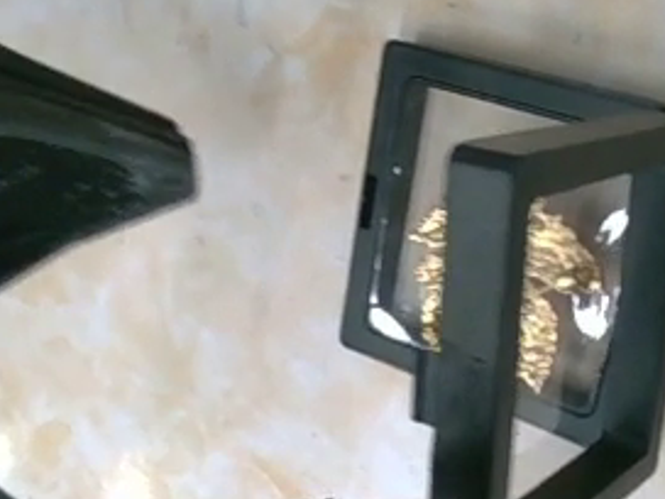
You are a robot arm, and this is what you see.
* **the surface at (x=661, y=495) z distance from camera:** 21.3 cm.
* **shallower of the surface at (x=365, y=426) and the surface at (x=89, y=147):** The surface at (x=89, y=147).
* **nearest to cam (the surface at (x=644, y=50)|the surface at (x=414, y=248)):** The surface at (x=644, y=50).
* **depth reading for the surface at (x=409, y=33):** 23.4 cm.
